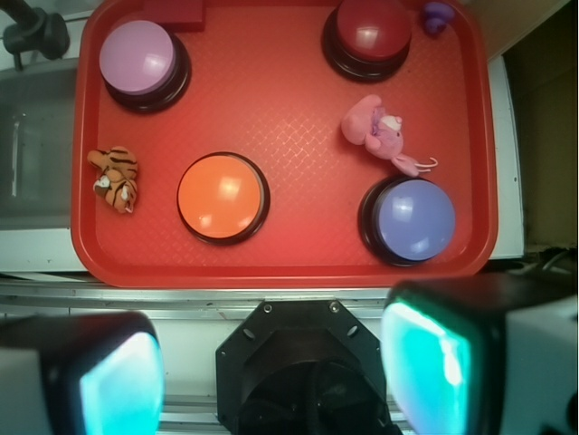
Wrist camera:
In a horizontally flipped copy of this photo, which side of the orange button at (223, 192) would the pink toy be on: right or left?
left
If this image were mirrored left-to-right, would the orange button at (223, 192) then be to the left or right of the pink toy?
right
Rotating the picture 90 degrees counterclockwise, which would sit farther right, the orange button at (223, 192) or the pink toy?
the orange button
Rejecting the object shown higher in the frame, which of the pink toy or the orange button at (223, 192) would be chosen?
the orange button
